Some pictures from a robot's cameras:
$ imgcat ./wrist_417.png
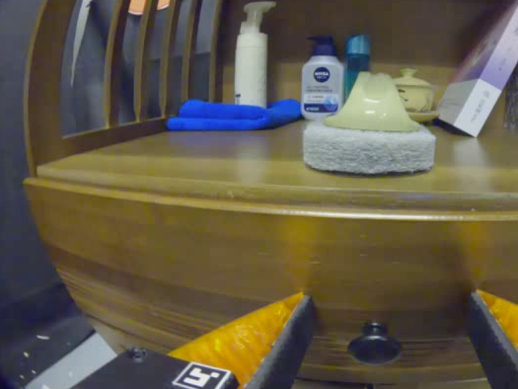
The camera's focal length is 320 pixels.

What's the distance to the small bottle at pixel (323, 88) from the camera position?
417 millimetres
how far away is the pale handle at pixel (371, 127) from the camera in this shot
147 millimetres
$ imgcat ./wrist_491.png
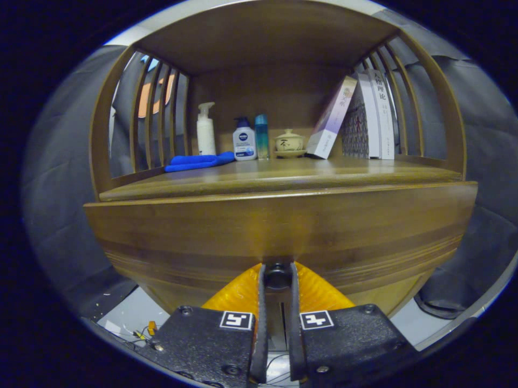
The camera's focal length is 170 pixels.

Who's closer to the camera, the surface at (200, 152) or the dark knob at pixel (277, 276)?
The dark knob at pixel (277, 276)
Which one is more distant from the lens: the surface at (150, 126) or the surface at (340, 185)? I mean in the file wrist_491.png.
The surface at (150, 126)
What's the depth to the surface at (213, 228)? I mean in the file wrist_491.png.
150 millimetres
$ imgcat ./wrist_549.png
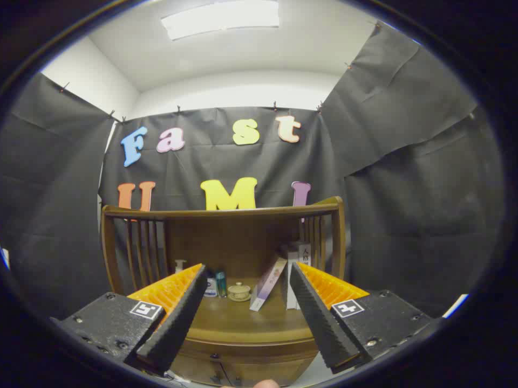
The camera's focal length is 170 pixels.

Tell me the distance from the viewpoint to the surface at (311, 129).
1203 millimetres
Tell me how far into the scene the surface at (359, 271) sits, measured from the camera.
767 millimetres
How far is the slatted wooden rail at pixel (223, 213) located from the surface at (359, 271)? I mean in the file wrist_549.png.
917 millimetres
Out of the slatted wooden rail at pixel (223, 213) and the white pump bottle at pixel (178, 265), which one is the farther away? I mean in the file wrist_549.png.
The white pump bottle
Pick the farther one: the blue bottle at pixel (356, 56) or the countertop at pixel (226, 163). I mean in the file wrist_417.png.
The blue bottle
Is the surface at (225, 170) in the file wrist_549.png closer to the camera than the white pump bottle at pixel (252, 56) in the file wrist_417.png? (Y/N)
N
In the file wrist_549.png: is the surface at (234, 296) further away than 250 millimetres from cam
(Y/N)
Y
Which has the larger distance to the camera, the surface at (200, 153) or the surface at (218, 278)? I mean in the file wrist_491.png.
The surface at (200, 153)
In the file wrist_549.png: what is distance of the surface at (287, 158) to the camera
1125 millimetres
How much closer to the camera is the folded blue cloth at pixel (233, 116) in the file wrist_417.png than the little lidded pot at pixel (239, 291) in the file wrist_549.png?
160 millimetres
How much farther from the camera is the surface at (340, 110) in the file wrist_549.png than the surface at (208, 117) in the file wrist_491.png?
570 millimetres
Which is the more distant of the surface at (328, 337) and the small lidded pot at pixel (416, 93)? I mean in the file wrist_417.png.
The small lidded pot at pixel (416, 93)
